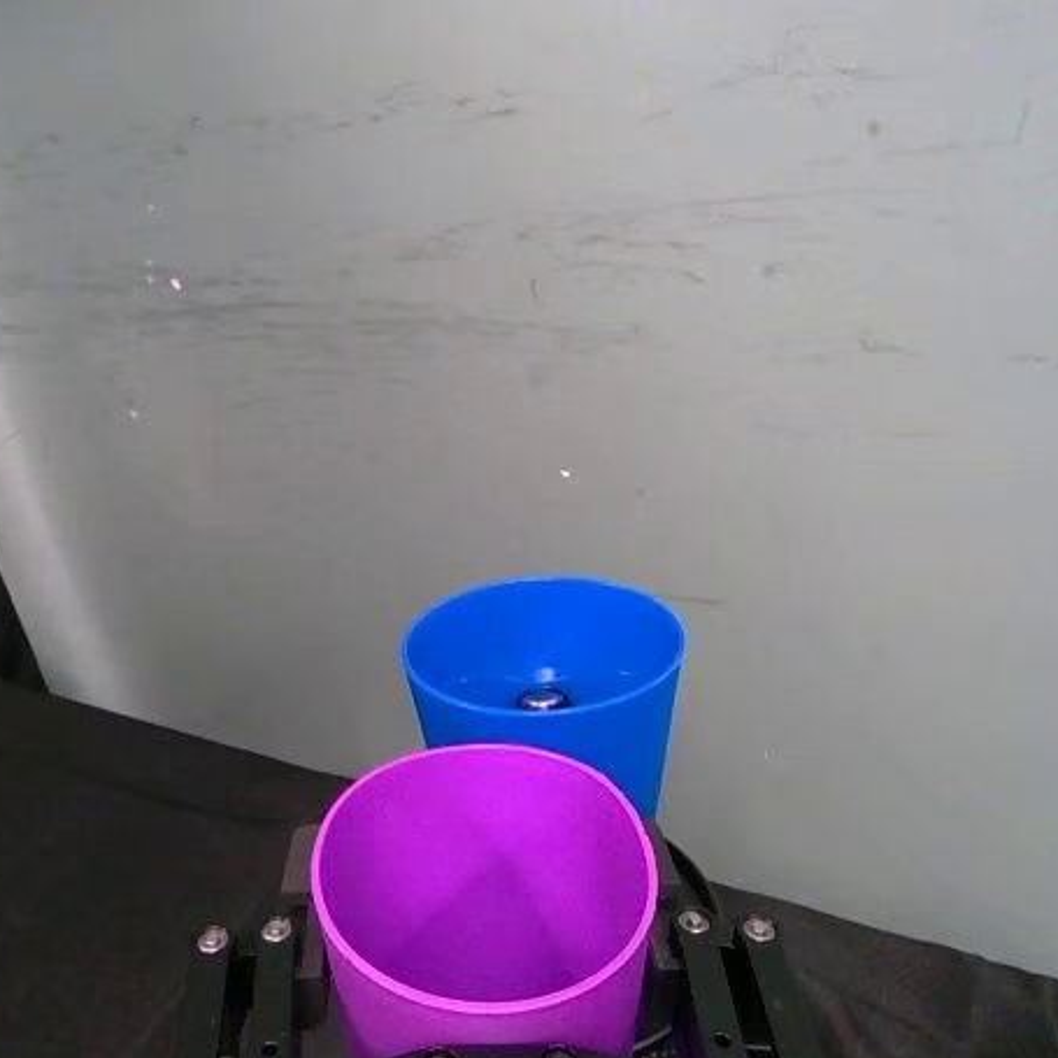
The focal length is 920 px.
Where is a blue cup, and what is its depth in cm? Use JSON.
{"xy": [563, 663], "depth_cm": 23.3}
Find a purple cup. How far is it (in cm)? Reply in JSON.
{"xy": [487, 877], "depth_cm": 16.3}
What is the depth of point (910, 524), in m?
0.56
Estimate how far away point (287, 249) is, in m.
0.68
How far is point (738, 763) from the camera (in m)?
0.70
